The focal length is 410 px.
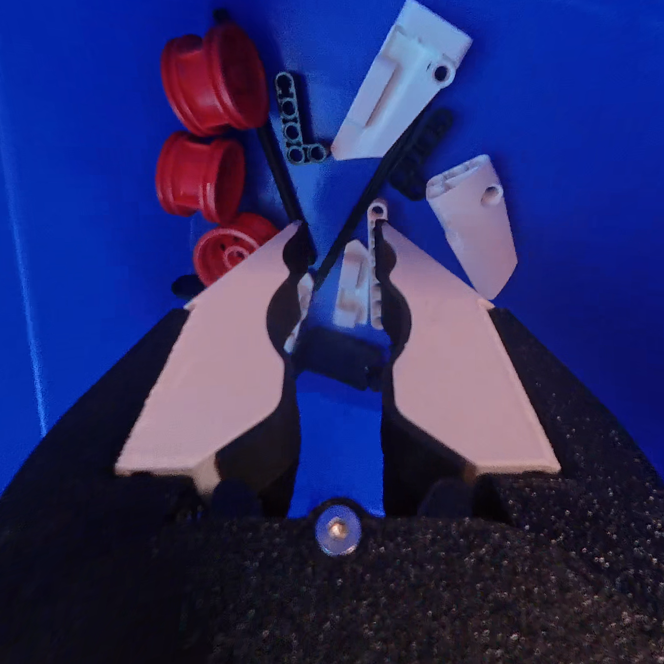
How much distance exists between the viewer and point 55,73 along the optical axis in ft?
0.29

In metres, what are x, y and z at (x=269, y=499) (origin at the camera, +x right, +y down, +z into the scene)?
(-0.021, 0.054, 0.153)

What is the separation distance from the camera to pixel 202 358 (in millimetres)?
85

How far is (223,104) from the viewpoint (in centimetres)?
11.5

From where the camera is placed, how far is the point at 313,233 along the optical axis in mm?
167

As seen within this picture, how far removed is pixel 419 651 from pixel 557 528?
0.03 m

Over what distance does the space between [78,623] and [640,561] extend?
6.8 centimetres

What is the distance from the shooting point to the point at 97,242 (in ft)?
0.41

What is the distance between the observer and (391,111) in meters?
0.13

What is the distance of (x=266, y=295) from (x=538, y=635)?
76 millimetres

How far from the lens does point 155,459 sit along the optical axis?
0.07m

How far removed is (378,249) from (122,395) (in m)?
0.08

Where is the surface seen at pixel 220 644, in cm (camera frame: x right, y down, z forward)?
(-1.1, 3.1, 4.9)

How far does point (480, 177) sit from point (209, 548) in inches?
5.01

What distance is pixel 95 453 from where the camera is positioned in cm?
7.1

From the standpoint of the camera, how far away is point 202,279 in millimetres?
164

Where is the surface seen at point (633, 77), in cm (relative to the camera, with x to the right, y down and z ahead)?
(9.7, -8.2, 11.4)
